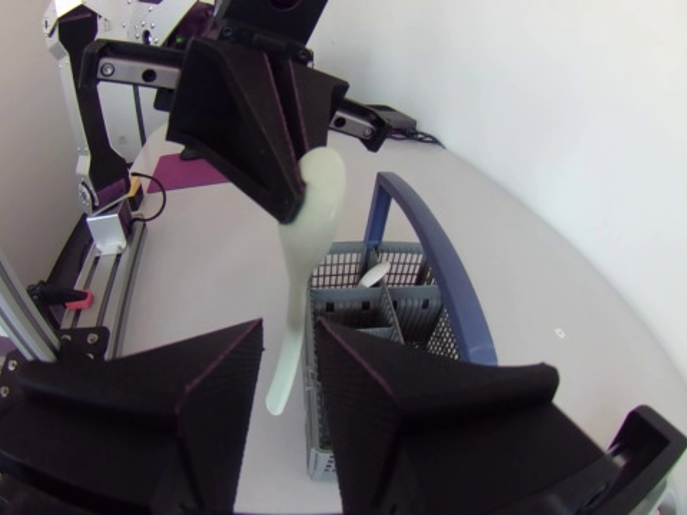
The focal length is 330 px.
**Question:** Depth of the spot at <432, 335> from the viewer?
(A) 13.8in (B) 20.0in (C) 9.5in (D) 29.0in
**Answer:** A

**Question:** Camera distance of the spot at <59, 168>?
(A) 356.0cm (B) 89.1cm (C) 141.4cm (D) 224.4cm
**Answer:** C

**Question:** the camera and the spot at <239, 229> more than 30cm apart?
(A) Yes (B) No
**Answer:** A

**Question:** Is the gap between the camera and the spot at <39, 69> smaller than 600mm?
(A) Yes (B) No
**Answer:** B

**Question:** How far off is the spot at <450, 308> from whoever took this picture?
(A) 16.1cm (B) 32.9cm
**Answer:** A

